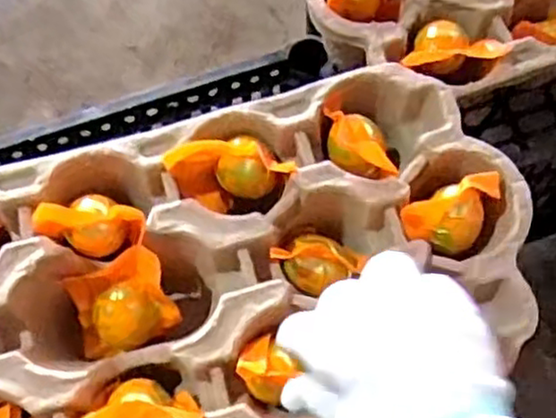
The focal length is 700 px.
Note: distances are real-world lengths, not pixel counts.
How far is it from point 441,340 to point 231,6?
68.9 centimetres

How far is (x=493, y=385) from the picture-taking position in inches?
12.11

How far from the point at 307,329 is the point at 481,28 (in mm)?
287

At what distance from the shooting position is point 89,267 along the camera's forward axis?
451 mm

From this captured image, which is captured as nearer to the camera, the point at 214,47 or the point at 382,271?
the point at 382,271

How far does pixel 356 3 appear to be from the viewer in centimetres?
53.1

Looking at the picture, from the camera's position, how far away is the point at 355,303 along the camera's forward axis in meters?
0.35

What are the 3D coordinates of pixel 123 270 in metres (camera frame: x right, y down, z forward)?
(-0.100, 0.039, 0.458)

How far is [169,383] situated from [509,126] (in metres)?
0.35

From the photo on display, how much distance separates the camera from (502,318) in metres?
0.42

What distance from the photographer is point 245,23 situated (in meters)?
0.90

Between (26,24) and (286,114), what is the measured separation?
59.3 cm

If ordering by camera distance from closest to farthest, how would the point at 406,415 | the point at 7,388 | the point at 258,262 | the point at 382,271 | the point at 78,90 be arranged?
the point at 406,415
the point at 382,271
the point at 7,388
the point at 258,262
the point at 78,90

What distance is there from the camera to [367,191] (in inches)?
17.61

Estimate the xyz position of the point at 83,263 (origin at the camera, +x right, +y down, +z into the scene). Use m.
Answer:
(-0.122, 0.034, 0.448)

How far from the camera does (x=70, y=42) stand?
913 mm

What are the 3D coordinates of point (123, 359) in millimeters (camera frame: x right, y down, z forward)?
(-97, 94, 447)

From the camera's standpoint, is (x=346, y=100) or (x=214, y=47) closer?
(x=346, y=100)

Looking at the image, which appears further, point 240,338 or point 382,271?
point 240,338

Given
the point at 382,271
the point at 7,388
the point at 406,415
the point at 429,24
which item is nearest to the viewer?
the point at 406,415

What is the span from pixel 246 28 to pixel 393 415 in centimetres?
68.5

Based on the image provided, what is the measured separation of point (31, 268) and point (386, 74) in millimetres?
260

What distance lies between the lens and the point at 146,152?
0.47 meters
